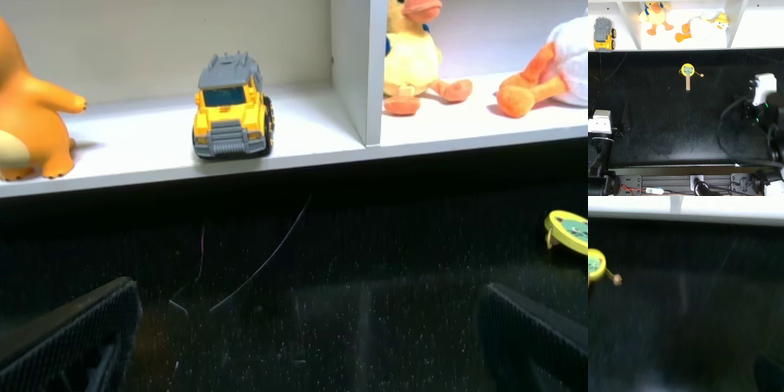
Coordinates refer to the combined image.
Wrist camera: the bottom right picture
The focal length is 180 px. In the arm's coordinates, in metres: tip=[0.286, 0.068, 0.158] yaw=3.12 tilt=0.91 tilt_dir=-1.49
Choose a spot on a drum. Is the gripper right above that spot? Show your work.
Drum: at (588, 267)
Going straight down, the gripper lands at: (683, 363)
Error right in the image ≈ -0.151 m
Error up in the image ≈ 0.142 m
Image right, in the arm's axes = (cos(yaw), sin(yaw)) = (cos(3.12), sin(3.12)) = (-1.000, 0.022)
Image up, in the arm's axes = (-sin(yaw), cos(yaw)) = (-0.022, -1.000)
Move = error right × image right + error up × image up = -0.151 × (-1.000, 0.022) + 0.142 × (-0.022, -1.000) = (0.148, -0.145) m
Target = tip + move = (0.286, 0.068) + (0.148, -0.145) = (0.434, -0.077) m
Length of the move = √(0.148² + (-0.145)²) = 0.207 m
Lined up (within 0.02 m)? 0.207 ≥ 0.02, so no
